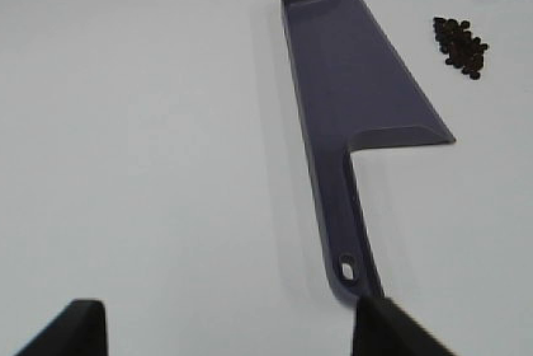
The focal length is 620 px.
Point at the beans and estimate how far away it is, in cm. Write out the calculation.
Position in the image: (463, 45)
Opposite edges: (438, 45), (484, 52)
Size in pixels = √((484 − 438)² + (52 − 45)²) = 47 px
Physical size ≈ 3.8 cm
Depth = focal length × physical size ÷ size in pixels = 620 × 3.8 ÷ 47 = 50.1 cm
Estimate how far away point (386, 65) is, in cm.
53.9
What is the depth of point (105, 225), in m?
0.45
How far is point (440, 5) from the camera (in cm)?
59.3
